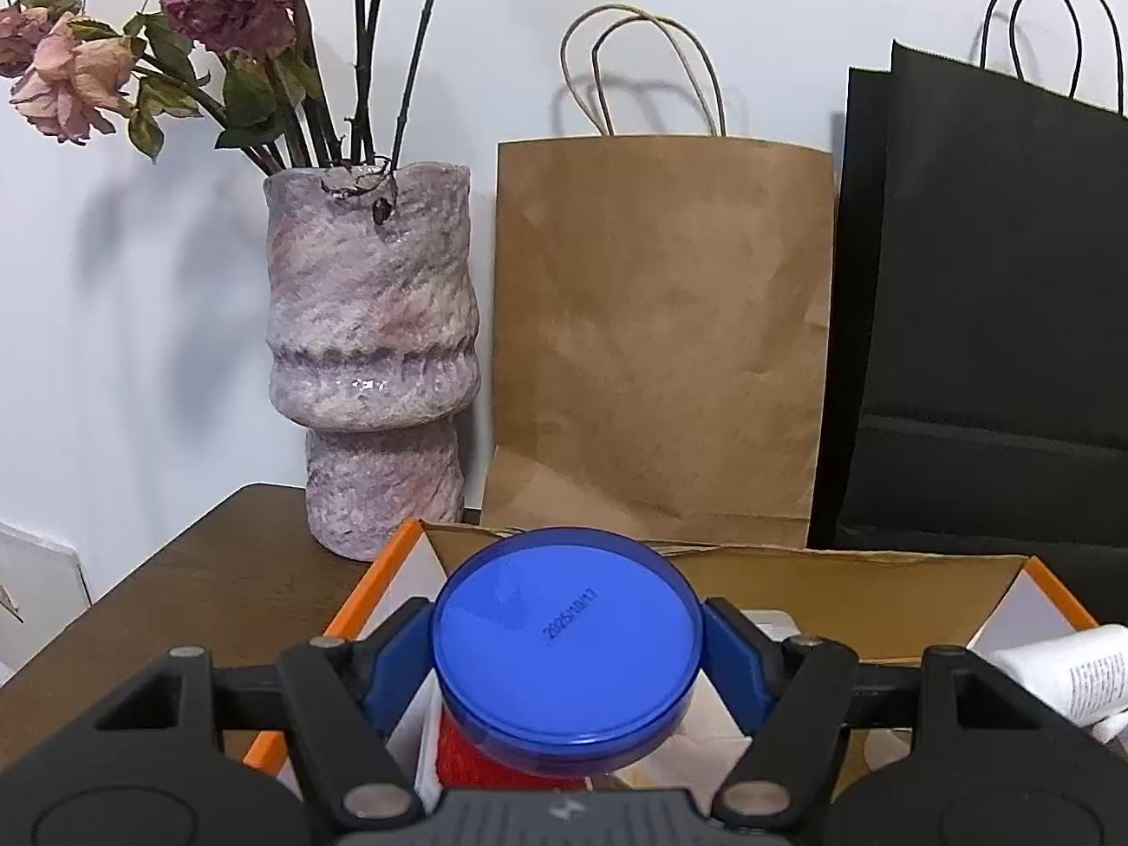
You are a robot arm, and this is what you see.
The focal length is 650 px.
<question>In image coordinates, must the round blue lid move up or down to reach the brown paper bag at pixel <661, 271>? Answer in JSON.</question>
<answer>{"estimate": "up"}</answer>
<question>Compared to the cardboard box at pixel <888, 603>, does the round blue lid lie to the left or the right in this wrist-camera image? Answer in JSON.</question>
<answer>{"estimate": "left"}</answer>
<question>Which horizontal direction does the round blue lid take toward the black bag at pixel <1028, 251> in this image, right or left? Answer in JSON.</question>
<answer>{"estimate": "right"}</answer>
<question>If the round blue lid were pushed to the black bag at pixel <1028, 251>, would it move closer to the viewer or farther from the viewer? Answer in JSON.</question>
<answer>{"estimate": "farther"}</answer>
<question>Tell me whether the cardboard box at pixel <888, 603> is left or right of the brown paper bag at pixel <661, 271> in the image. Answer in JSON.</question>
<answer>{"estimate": "right"}</answer>
